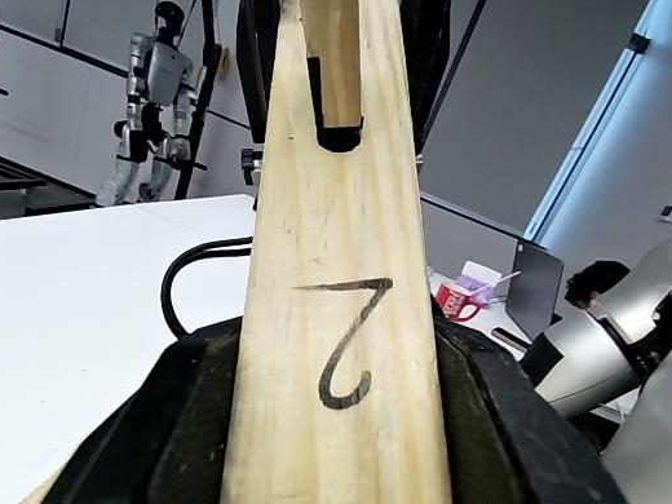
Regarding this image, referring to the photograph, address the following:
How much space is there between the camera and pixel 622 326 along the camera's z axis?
283 millimetres

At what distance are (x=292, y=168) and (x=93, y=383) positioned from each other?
359 mm

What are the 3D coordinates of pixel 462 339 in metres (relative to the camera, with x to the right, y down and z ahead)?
(0.026, 0.018, 0.077)

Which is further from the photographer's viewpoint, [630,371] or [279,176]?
[630,371]

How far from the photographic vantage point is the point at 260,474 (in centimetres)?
6.6

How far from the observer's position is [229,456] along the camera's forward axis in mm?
68

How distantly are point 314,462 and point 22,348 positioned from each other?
1.384 ft

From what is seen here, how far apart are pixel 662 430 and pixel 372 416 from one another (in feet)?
0.663

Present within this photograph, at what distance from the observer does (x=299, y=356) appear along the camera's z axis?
78 mm

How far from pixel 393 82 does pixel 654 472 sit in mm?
217

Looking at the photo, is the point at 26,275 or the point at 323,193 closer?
the point at 323,193

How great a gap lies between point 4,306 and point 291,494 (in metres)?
0.486

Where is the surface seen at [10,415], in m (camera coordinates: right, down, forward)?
(-0.250, 0.126, 0.297)

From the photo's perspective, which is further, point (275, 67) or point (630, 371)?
point (630, 371)

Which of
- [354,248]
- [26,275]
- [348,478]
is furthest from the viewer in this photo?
[26,275]

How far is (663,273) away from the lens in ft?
0.904

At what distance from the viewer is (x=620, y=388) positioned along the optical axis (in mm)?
283

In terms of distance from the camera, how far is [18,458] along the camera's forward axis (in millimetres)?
267

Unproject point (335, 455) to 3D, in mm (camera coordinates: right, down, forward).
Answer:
(0, 37, 67)

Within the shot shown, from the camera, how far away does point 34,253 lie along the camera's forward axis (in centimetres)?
53.9

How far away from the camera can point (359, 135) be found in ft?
0.360

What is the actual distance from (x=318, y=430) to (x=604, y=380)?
0.304 meters

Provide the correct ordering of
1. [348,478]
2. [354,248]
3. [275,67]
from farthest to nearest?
[275,67] → [354,248] → [348,478]
